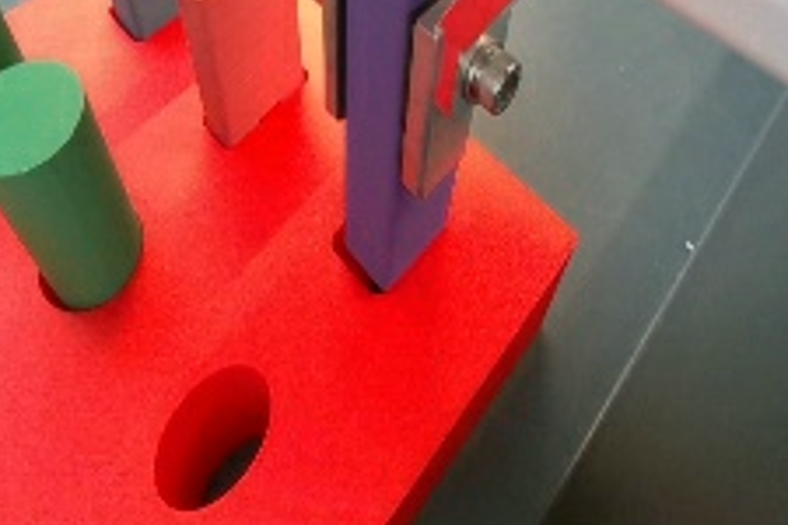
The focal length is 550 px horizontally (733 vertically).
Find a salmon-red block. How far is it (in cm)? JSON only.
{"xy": [243, 26], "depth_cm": 18.2}
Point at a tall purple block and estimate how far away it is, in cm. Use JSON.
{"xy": [397, 68], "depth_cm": 12.6}
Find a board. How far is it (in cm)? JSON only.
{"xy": [446, 348], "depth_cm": 17.1}
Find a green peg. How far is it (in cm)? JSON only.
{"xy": [47, 187], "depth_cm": 14.3}
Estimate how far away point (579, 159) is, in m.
0.268
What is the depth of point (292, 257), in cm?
18.5
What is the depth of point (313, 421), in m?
0.161
